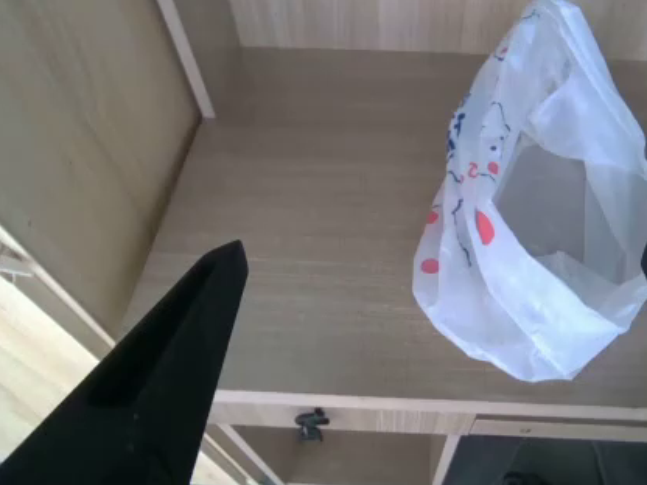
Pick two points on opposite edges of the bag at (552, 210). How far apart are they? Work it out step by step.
True span ≈ 23.0 cm
Opposite edges: (452, 117), (646, 297)
Span in the image = √((646 − 452)² + (297 − 117)²) = 265 px
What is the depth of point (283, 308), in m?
0.457
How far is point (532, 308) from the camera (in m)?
0.376
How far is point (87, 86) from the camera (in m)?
0.413
